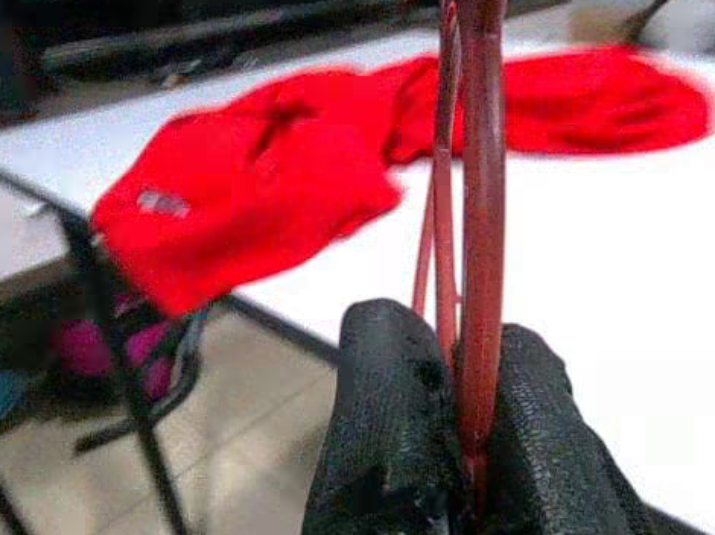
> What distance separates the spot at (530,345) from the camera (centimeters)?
Maybe 7.6 centimeters.
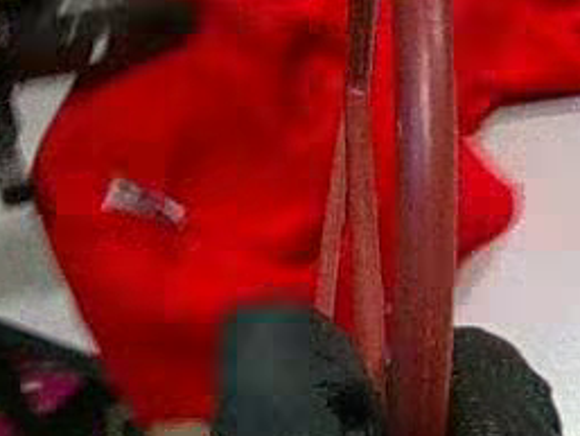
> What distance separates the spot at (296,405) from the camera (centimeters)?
Maybe 6.9 centimeters.
